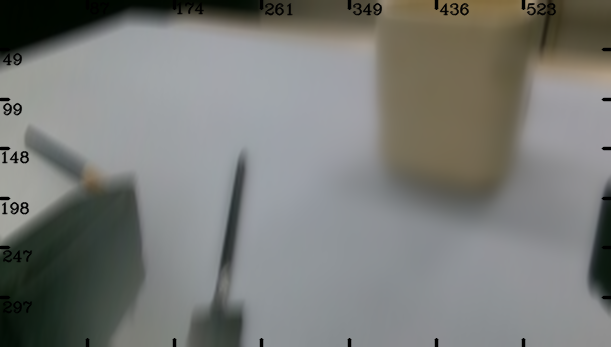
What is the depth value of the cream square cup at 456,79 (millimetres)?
240 mm
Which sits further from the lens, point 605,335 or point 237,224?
point 237,224
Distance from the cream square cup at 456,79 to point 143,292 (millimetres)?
198 mm
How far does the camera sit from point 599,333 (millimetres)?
194 mm
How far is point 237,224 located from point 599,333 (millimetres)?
192 mm
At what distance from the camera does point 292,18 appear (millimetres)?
1859 mm
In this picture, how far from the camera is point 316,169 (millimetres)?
322 mm
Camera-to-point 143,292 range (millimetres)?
244 mm
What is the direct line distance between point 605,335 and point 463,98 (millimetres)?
129 mm
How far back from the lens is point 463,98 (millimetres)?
244 mm
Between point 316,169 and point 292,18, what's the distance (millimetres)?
1660 mm
